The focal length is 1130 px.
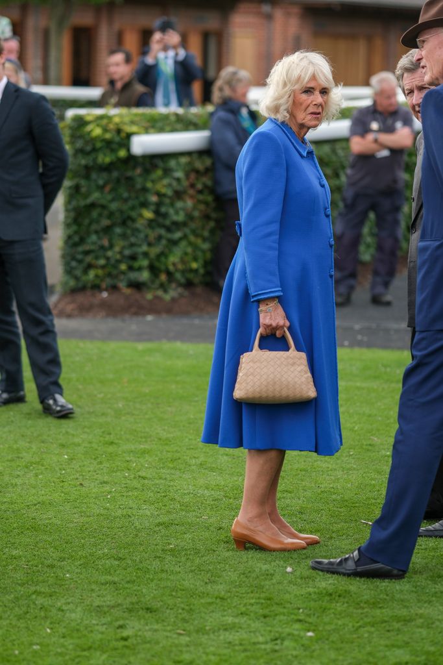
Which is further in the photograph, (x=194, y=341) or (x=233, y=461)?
(x=194, y=341)

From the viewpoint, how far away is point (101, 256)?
10859 millimetres

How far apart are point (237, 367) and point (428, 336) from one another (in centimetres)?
86

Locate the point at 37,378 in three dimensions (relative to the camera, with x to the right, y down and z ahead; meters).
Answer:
(-1.13, 0.28, 6.96)

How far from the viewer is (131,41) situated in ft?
116

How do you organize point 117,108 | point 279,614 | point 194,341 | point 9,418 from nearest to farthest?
point 279,614 < point 9,418 < point 194,341 < point 117,108

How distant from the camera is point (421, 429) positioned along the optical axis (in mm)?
3984

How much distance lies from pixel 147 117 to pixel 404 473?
7456 millimetres

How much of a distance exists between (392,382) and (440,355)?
4096mm

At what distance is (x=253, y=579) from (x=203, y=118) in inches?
308

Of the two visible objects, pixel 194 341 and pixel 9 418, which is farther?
pixel 194 341

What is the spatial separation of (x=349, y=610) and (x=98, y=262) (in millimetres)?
7318

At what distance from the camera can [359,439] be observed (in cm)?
645

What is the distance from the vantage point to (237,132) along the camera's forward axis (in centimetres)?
1105

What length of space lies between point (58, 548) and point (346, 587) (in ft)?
3.93

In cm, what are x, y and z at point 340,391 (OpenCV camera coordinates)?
(81, 40, 766)

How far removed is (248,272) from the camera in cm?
438

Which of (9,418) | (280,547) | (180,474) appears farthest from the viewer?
(9,418)

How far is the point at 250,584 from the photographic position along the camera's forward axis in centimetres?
417

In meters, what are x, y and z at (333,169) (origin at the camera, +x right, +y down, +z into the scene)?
(1.24, -1.81, 12.60)

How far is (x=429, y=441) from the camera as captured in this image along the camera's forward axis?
398cm

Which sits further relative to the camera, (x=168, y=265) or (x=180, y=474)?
(x=168, y=265)

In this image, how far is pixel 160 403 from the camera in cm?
733
